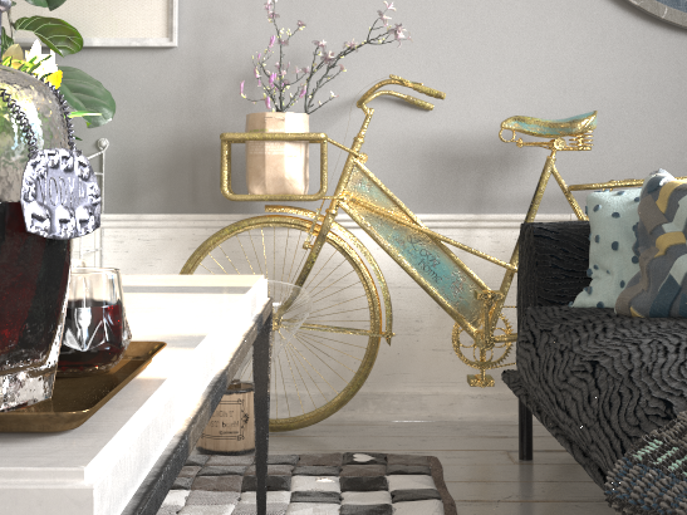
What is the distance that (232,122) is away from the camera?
3279 millimetres

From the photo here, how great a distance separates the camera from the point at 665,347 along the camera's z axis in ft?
6.19

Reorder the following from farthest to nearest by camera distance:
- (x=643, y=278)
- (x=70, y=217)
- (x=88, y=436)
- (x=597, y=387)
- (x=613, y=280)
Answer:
(x=613, y=280), (x=643, y=278), (x=597, y=387), (x=70, y=217), (x=88, y=436)

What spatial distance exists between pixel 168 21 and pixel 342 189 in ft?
2.42

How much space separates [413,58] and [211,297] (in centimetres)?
185

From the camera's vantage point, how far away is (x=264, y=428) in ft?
6.65

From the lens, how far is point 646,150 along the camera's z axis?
130 inches

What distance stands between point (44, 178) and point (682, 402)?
3.62 ft

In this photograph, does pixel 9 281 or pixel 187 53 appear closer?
pixel 9 281

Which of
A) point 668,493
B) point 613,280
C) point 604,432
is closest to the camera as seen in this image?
point 668,493

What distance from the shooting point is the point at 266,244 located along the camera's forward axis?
3.30m

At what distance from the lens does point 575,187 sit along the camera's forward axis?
306 cm

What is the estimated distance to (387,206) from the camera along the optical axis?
3.10 meters

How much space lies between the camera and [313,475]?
2.58 meters

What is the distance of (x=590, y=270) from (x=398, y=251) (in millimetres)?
680

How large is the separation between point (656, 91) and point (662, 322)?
1.32 meters

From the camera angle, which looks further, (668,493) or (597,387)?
(597,387)

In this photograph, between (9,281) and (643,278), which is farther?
(643,278)

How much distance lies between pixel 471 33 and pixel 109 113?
3.58 feet

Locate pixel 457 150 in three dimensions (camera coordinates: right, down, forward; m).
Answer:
(0.34, -0.32, 3.29)

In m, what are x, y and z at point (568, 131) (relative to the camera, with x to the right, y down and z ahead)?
(0.61, -0.34, 3.00)

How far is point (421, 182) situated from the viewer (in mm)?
3293

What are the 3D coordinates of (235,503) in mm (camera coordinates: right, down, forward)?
(-224, 503, 2378)
